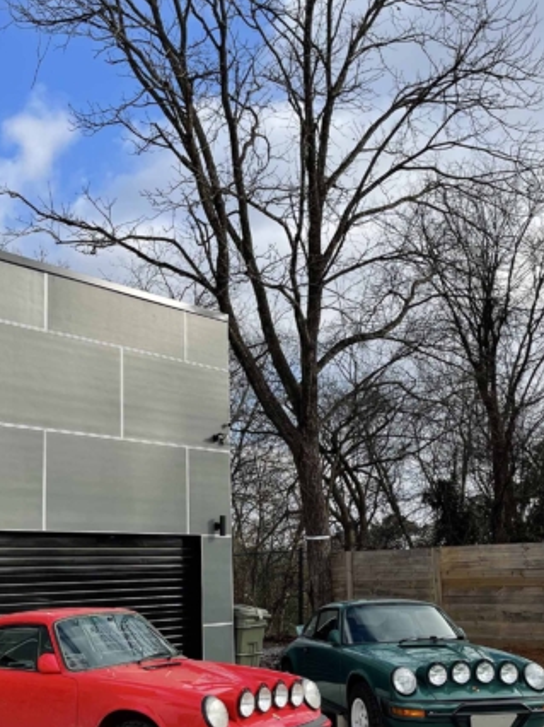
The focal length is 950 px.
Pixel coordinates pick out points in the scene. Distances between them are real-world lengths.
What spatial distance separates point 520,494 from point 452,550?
11.3 metres

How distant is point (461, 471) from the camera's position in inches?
1151

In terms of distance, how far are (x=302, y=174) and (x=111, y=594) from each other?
9.42 meters

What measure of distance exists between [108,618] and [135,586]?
5.17 metres

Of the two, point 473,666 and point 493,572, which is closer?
point 473,666

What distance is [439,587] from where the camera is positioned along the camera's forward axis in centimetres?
1673

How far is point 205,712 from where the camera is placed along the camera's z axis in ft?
19.7

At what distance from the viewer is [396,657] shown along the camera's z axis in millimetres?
8660

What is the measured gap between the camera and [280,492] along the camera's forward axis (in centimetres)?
2603

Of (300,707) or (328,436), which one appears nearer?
(300,707)

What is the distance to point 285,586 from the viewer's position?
23.4 metres

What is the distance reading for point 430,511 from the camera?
28473 mm

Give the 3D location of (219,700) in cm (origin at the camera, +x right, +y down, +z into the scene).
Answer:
(-35, 223, 615)

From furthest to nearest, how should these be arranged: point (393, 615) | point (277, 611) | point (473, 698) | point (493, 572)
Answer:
1. point (277, 611)
2. point (493, 572)
3. point (393, 615)
4. point (473, 698)

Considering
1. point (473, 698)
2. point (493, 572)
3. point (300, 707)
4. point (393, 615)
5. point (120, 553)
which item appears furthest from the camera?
point (493, 572)

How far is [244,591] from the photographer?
26213mm

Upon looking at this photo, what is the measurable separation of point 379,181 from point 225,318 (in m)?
5.30

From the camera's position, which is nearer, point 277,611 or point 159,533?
point 159,533

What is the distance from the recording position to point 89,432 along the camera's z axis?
1230 centimetres

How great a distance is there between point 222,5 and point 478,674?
14534mm

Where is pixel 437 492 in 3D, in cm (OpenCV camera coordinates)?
(465, 364, 2690)

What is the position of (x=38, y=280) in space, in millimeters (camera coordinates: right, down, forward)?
(-2986, -1055, 12053)

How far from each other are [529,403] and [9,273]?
16.8m
